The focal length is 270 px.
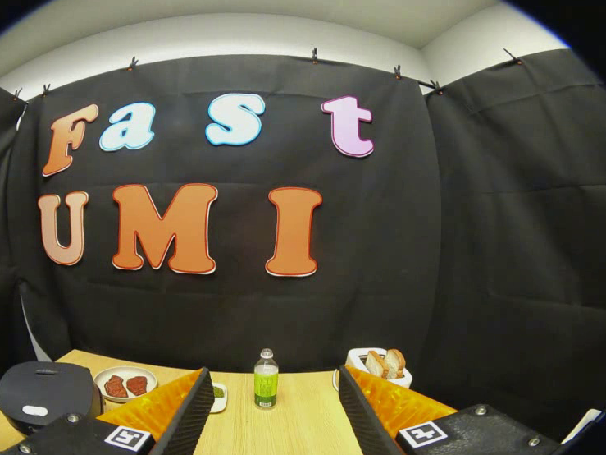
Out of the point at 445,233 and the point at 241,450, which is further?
the point at 445,233

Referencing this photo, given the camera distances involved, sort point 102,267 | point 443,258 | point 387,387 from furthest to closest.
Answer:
1. point 443,258
2. point 102,267
3. point 387,387

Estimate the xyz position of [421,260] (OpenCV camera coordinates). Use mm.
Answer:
(440, 127, 891)

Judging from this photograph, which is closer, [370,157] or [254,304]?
[254,304]

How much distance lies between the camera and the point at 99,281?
70.4cm

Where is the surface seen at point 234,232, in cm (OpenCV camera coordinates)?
(-20.9, 1.7, 78.8)

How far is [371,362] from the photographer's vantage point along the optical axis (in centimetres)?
52.9

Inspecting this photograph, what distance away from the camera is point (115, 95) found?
72.5 centimetres

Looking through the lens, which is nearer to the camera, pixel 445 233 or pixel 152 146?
pixel 152 146

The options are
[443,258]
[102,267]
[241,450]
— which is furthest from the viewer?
[443,258]

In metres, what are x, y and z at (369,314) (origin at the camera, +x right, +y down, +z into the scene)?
(0.241, 0.340, 0.852)

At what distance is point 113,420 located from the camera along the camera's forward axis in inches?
2.17

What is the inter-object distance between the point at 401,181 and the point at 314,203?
34.6cm

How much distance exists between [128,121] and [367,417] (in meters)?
1.08

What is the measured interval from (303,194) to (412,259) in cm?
47.2

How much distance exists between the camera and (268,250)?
0.80 metres

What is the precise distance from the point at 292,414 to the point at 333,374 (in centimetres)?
27.0

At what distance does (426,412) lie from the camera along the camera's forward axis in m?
0.08

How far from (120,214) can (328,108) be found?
0.84m

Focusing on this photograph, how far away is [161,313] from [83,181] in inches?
24.99

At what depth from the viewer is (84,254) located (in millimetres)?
697

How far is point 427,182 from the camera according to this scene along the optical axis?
36.19 inches

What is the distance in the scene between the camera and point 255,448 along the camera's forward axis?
35.4 centimetres
